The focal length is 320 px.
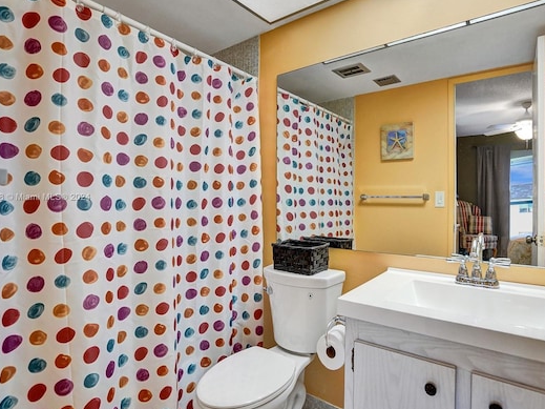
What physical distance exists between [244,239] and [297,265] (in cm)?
45

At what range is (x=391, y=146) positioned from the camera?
1.54 m

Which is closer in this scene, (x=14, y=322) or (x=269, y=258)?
(x=14, y=322)

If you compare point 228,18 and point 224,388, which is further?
point 228,18

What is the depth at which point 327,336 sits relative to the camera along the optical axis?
1.37 metres

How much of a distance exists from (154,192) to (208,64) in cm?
79

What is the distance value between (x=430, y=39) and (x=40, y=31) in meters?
1.56

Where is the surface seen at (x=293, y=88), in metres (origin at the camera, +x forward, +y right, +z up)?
(1.89, 0.13, 0.69)

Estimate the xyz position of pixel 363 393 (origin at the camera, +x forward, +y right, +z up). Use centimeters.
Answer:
(110, 32, -65)

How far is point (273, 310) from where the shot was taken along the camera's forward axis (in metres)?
1.73

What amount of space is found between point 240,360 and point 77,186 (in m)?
1.03

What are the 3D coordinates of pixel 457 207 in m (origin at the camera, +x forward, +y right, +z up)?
(1.36, 0.81, -0.01)

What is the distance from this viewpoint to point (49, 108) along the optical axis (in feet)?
4.00

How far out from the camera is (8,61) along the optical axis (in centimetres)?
116

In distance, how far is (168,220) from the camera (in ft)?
5.08

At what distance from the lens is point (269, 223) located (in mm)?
2016

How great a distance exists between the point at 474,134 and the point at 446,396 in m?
1.00

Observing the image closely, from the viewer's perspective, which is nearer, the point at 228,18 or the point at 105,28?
the point at 105,28

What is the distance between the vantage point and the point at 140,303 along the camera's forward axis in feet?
4.88

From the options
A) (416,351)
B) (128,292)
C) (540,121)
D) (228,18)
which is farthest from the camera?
(228,18)

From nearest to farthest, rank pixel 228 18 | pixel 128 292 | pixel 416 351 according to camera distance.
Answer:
pixel 416 351, pixel 128 292, pixel 228 18

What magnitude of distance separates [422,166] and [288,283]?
86cm

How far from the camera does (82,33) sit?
1.29 metres
